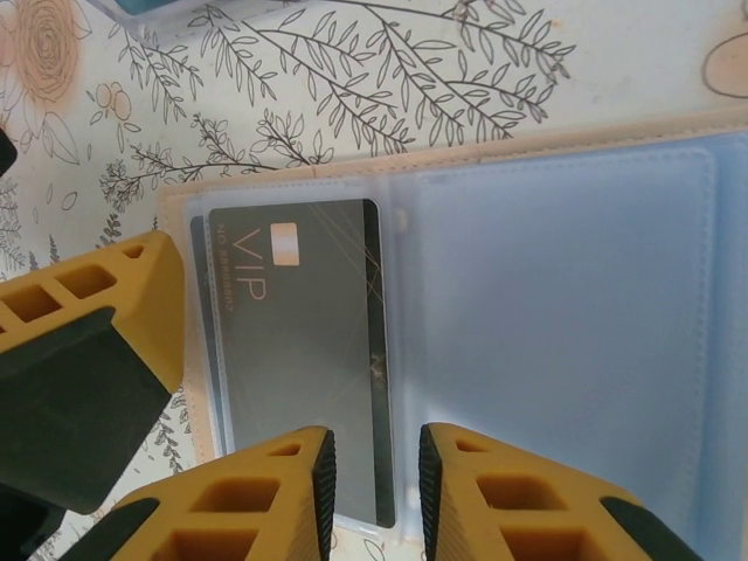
Query: What about the dark grey card at (297, 268), within 1 in of the jaw tips? Yes or no?
Result: No
Query: What's the approach distance from the fingertips to the card holder at (565, 291)? [inches]
Result: Approximately 0.5 in
Query: What's the planar correction from the current tool axis to the card holder at (565, 291)? [inches]
Result: 1.5 in right and 1.1 in up
